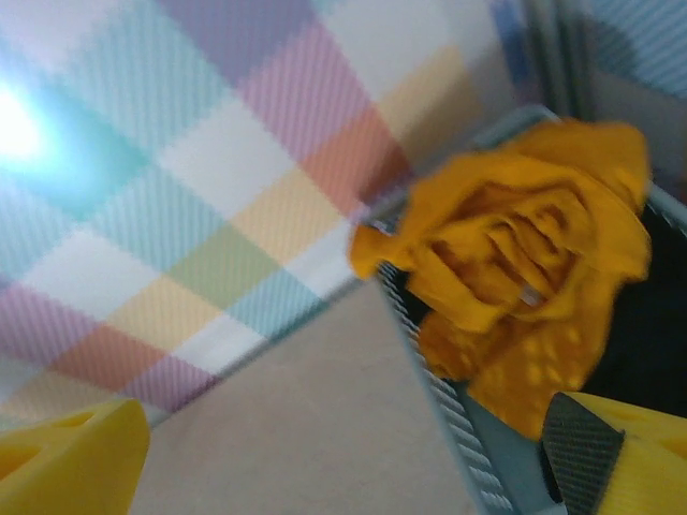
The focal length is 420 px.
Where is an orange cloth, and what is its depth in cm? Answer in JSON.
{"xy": [519, 241], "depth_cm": 30.5}
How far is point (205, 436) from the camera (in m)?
0.503
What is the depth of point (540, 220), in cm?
29.9
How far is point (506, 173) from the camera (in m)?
0.312
